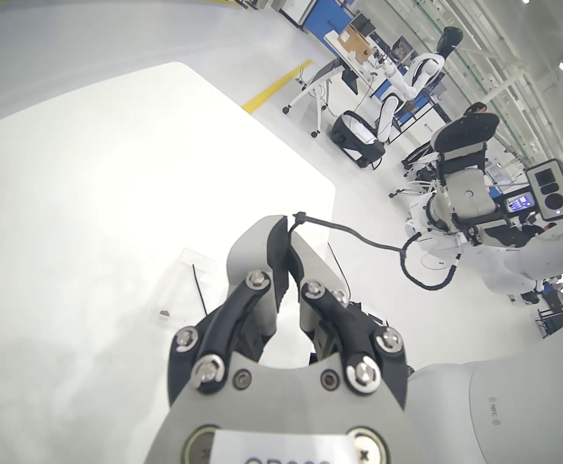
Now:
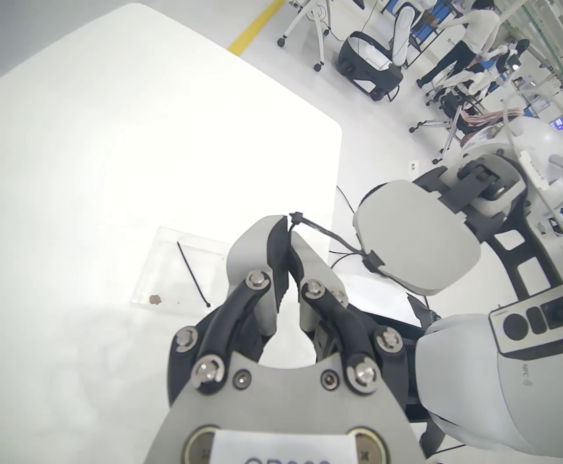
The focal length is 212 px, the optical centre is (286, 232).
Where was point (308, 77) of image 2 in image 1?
[305, 141]
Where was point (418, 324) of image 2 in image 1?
hidden
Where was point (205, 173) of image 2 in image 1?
[222, 209]
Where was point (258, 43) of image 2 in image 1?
[267, 107]
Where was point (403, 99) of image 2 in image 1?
[384, 169]
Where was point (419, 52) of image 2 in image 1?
[400, 133]
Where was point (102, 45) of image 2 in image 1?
[151, 92]
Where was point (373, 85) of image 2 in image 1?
[359, 155]
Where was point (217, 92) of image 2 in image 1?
[238, 146]
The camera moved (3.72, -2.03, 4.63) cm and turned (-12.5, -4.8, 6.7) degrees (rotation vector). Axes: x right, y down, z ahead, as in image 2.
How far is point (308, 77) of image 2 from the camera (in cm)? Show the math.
Match in image 1: (305, 141)
Lens distortion: small
Without the rotation = (305, 141) rotated by (12.5, 4.8, -6.7) degrees = (312, 75)
Shift in x = 312 − 308 = 4 px, too small to triangulate
Estimated depth ≈ 192.6 cm
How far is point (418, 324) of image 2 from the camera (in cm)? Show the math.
Match in image 1: hidden, so can't triangulate
Estimated depth ≈ 75.6 cm
